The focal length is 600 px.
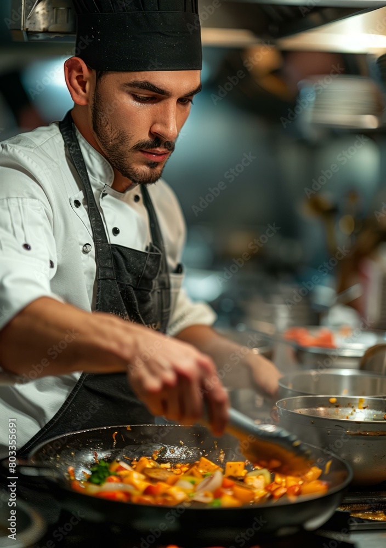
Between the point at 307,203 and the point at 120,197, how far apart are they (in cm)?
296

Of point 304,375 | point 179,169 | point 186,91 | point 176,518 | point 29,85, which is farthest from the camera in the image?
point 179,169

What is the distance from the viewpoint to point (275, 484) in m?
0.97

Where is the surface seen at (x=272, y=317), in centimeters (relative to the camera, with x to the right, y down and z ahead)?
(41, 22, 304)

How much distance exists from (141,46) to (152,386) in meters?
0.68

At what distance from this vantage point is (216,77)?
3.27 meters

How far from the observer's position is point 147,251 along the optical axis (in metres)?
1.39

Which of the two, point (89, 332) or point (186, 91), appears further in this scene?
point (186, 91)

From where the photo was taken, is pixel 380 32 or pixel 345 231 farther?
pixel 345 231

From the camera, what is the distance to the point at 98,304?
1213 mm

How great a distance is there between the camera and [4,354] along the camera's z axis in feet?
3.12

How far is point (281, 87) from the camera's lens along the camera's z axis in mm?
2994

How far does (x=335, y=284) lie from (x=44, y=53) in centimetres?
233

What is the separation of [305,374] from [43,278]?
26.9 inches

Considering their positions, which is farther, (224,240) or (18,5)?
(224,240)

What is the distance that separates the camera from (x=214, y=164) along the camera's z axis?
20.8 ft

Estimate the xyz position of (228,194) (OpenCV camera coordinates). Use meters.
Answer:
(0.39, -0.87, 6.51)

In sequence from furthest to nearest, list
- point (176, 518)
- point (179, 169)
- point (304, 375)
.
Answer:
point (179, 169) → point (304, 375) → point (176, 518)

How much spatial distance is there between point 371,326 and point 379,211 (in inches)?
38.1

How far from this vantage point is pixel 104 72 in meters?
1.16

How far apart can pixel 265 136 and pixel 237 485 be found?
5560 mm

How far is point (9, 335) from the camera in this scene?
3.02 feet

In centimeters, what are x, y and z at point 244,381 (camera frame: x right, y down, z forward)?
(13, 27, 151)
